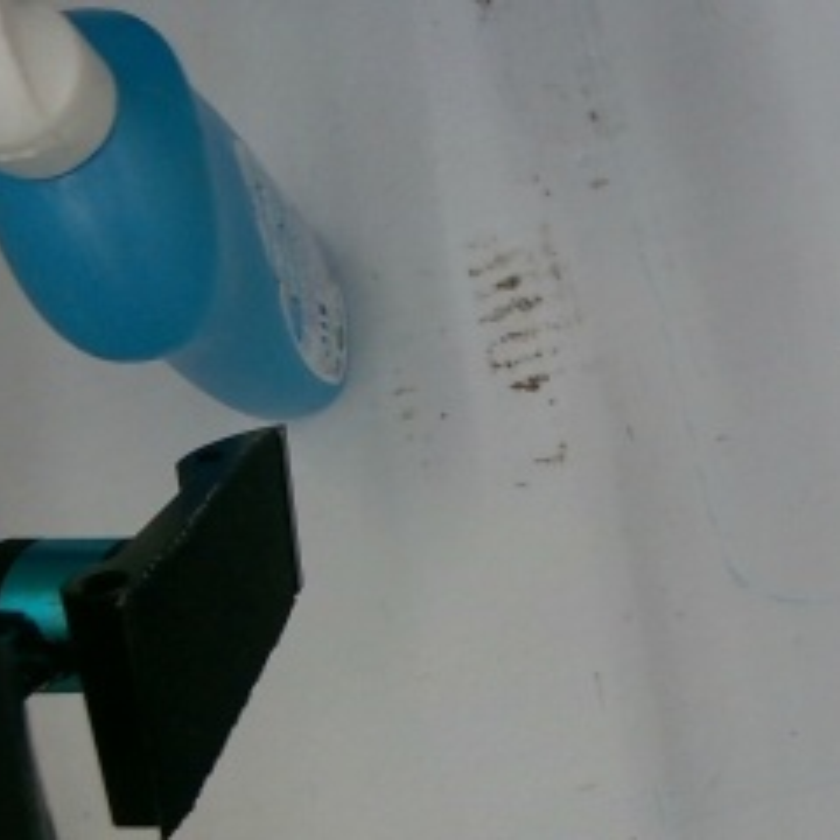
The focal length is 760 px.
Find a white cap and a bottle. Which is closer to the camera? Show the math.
White cap: pixel (12, 82), depth: about 13.9 cm
Bottle: pixel (152, 236), depth: about 16.9 cm
Comparison: 13.9 < 16.9
Closer to the camera: white cap
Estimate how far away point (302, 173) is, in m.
0.341
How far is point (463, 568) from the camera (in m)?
0.320
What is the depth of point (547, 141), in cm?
34.1
